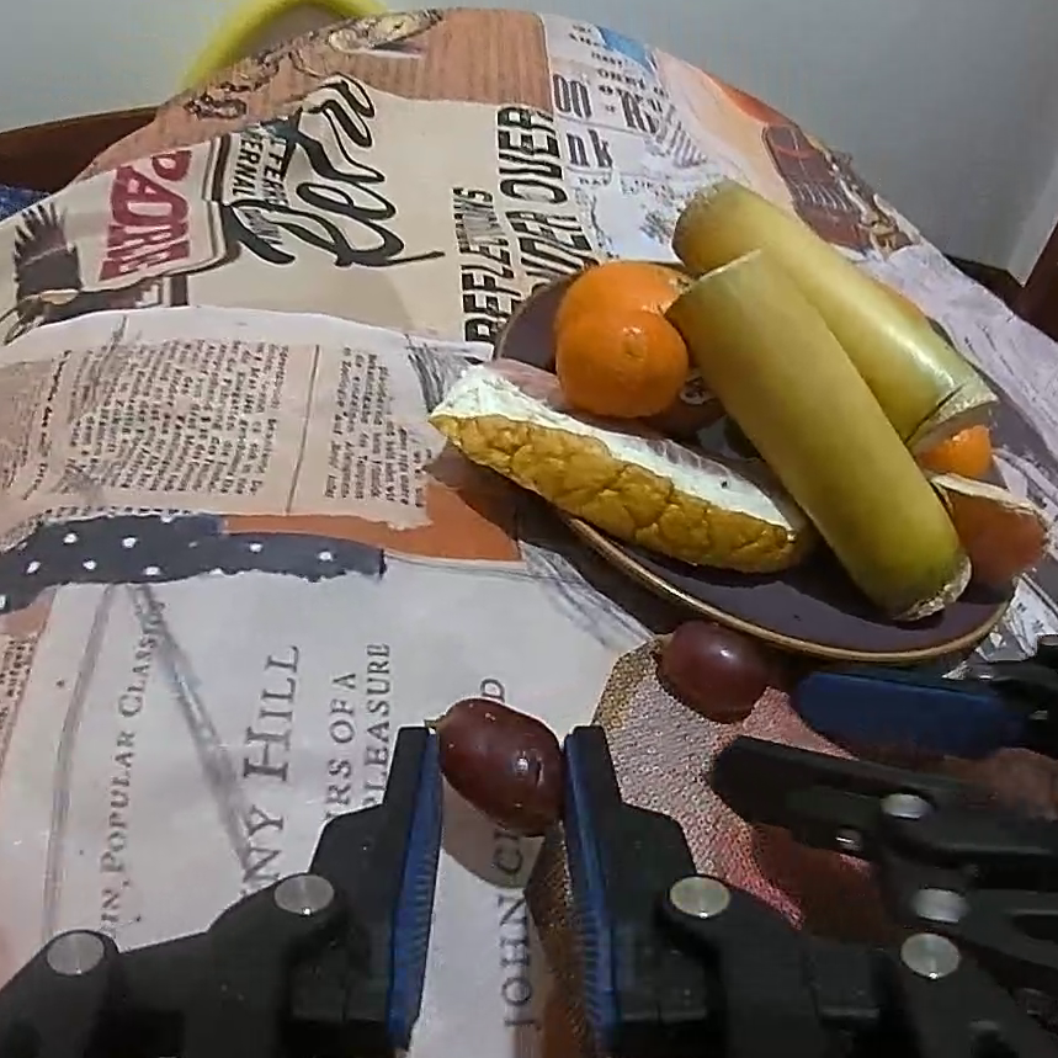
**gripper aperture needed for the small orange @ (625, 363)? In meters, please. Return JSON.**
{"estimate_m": 0.034}

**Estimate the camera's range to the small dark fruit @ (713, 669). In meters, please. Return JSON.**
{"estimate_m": 0.172}

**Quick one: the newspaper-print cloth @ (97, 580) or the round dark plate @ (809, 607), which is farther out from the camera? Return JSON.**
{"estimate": "round dark plate"}

